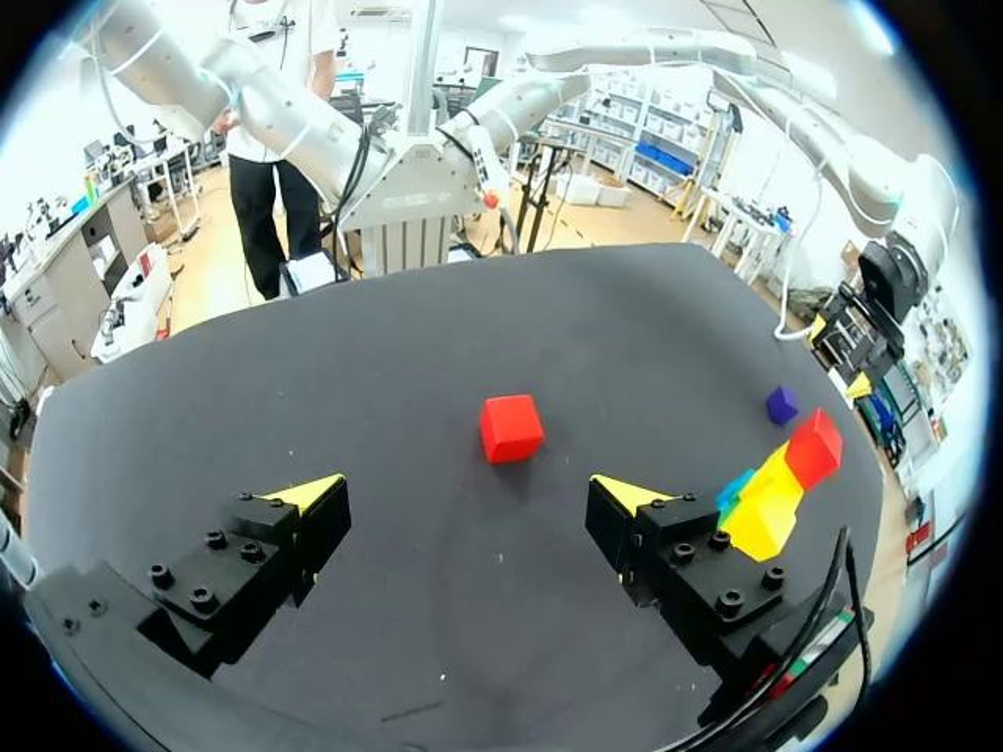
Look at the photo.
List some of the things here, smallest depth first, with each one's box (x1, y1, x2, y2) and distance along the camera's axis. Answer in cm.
1. yellow block: [260, 473, 343, 512]; 8.3 cm
2. red cube: [480, 395, 544, 464]; 18.9 cm

